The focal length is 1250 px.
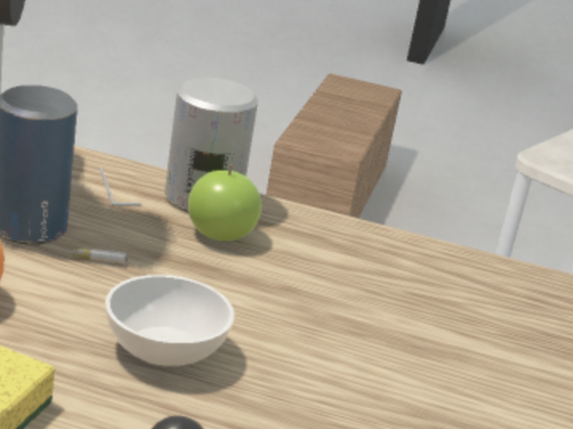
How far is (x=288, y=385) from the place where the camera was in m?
0.922

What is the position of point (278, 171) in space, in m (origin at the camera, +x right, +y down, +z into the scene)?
(-0.018, -0.095, 2.770)

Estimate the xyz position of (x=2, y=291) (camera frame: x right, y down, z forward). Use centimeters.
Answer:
(-22.5, 6.1, 97.4)

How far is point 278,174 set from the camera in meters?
2.773

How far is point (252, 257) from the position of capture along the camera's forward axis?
1.090 metres

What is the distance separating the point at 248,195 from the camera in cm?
108.2

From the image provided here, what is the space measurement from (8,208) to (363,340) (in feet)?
1.027

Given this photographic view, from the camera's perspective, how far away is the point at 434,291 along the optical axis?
3.571ft

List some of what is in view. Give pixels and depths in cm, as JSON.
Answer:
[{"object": "bowl", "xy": [168, 318], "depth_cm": 96.2}, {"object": "can", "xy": [32, 163], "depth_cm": 100.9}, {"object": "battery", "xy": [99, 255], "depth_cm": 103.3}]

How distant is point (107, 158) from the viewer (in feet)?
4.021

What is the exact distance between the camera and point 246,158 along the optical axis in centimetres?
114.3

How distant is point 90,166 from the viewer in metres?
1.203
